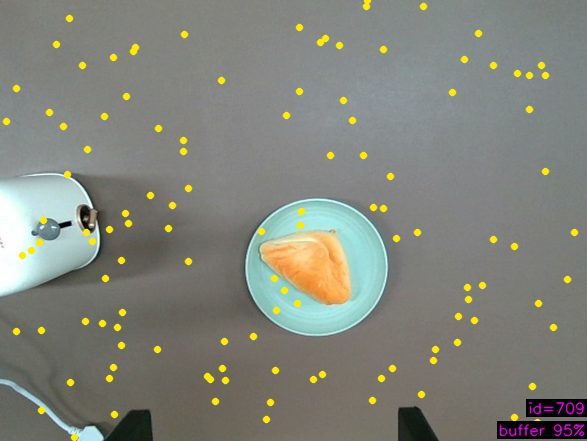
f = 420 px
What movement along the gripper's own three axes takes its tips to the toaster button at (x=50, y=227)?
Left 27.0 cm, up 5.2 cm, forward 30.5 cm.

